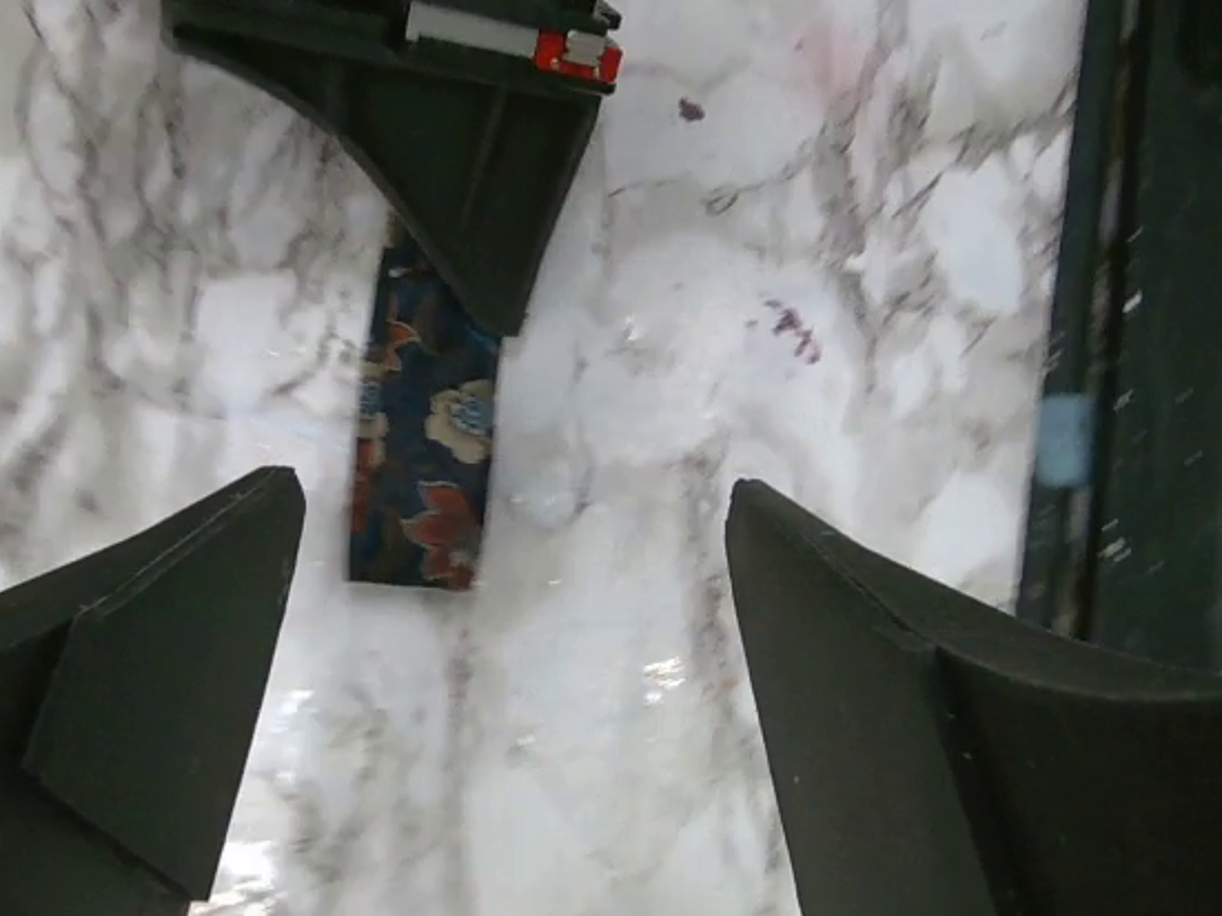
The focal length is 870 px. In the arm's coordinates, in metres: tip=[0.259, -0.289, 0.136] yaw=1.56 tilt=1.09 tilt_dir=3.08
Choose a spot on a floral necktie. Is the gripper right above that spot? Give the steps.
Floral necktie: at (431, 362)
Spot straight below the gripper: (489, 537)
Gap right in the image ≈ -0.018 m
Gap up in the image ≈ 0.049 m
Image right, in the arm's axes = (cos(yaw), sin(yaw)) = (cos(1.56), sin(1.56)) = (0.011, 1.000)
Image up, in the arm's axes = (-sin(yaw), cos(yaw)) = (-1.000, 0.011)
Move = gap right · image right + gap up · image up = -0.018 · (0.011, 1.000) + 0.049 · (-1.000, 0.011) = (-0.049, -0.017) m
New position = tip + move = (0.259, -0.289) + (-0.049, -0.017) = (0.210, -0.306) m
Distance to move = √((-0.049)² + (-0.017)²) = 0.052 m
Lined up (within 0.02 m)? 0.052 ≥ 0.02, so no
